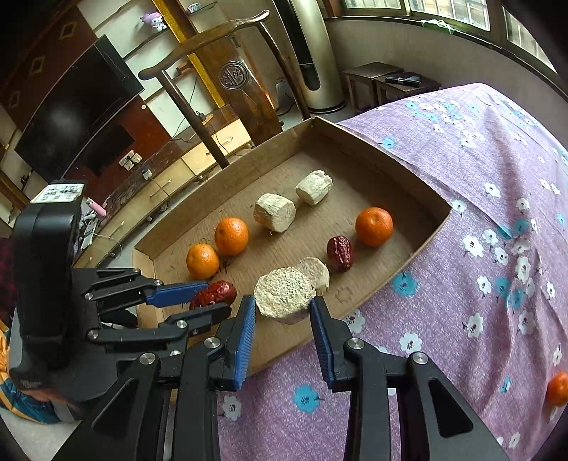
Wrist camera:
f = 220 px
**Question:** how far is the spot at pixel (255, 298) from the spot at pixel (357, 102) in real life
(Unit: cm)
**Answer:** 160.9 centimetres.

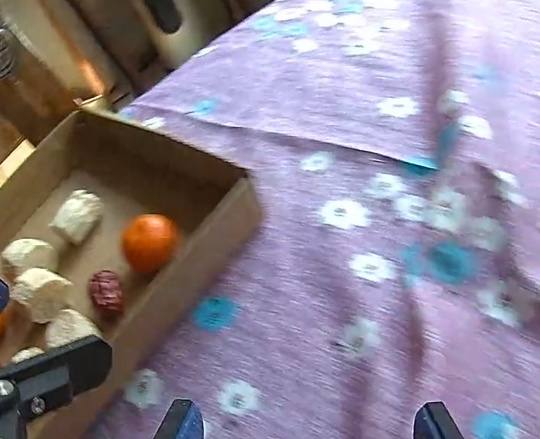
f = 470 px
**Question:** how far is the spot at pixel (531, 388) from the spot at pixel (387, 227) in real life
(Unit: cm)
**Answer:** 11.5 centimetres.

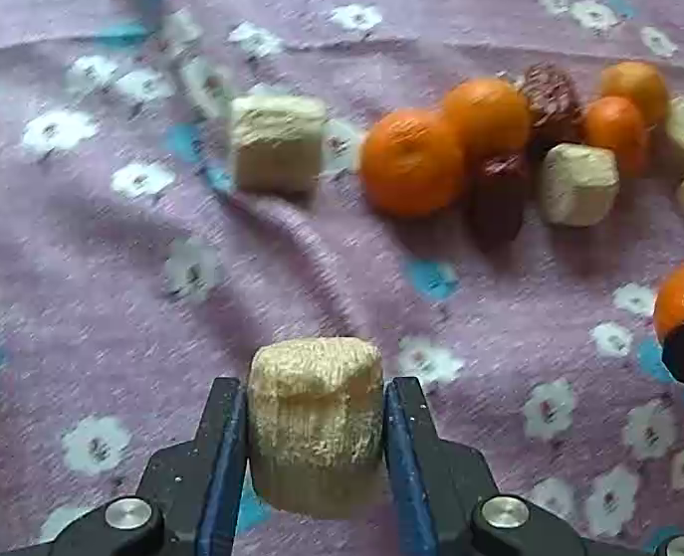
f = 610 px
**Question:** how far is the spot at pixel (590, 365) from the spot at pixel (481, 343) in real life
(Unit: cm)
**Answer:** 4.5 centimetres.

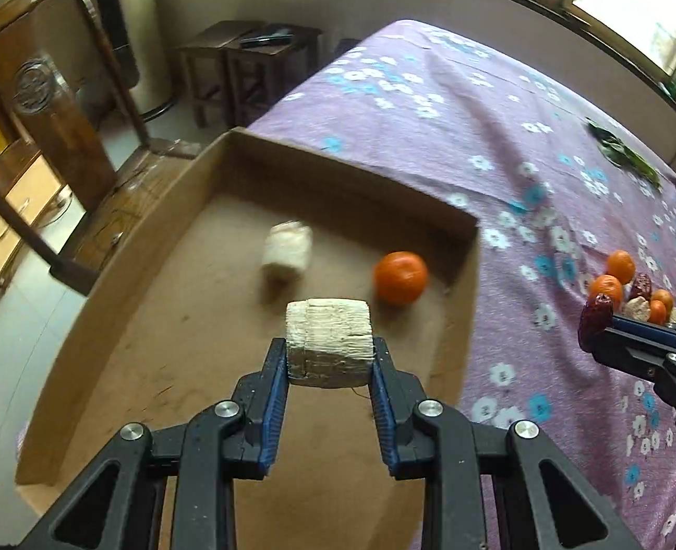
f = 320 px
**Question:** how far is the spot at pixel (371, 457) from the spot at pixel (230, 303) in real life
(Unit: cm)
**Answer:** 12.6 centimetres.

